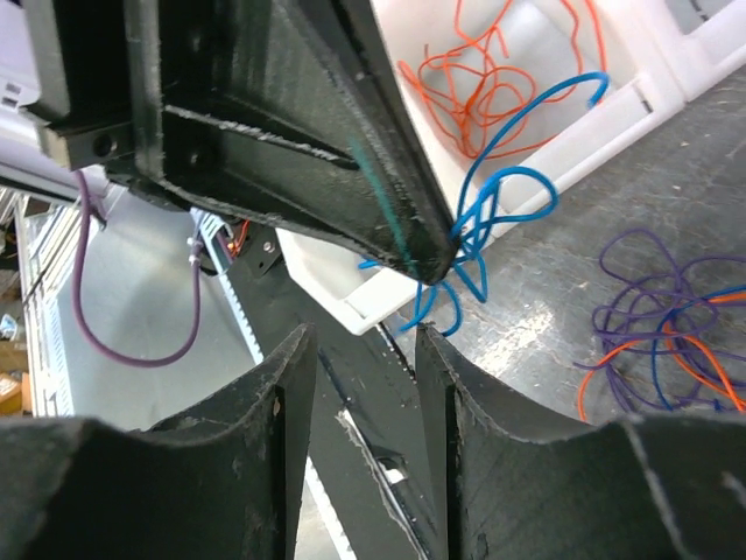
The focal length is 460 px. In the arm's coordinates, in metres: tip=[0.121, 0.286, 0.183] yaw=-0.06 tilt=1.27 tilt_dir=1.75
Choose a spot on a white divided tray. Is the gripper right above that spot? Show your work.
White divided tray: at (644, 96)
Spot straight below the gripper: (530, 375)
Error right in the image: about 0.090 m
Error up in the image: about 0.134 m
Image right, in the arm's axes = (cos(yaw), sin(yaw)) = (cos(-0.06), sin(-0.06)) = (0.998, -0.060)
Image up, in the arm's axes = (-sin(yaw), cos(yaw)) = (0.060, 0.998)
Move = error right * image right + error up * image up = 0.090 * (0.998, -0.060) + 0.134 * (0.060, 0.998) = (0.098, 0.128) m
New position = tip + move = (0.121, 0.286) + (0.098, 0.128) = (0.219, 0.414) m
Distance to move = sqrt(0.098^2 + 0.128^2) = 0.161 m
Lined up (within 0.02 m)? 0.161 >= 0.02, so no
